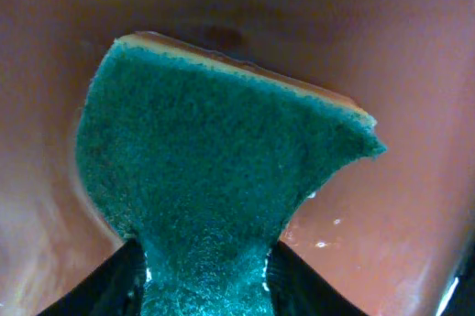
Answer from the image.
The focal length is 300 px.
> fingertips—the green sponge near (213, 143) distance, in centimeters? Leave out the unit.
4.1
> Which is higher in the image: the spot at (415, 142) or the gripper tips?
the spot at (415, 142)
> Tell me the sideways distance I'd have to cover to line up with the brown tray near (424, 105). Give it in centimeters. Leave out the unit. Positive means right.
6.9
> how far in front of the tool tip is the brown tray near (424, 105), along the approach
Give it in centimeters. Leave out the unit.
1.8
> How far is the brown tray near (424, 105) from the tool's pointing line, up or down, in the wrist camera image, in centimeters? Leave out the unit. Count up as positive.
4.5
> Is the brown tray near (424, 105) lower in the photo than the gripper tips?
no
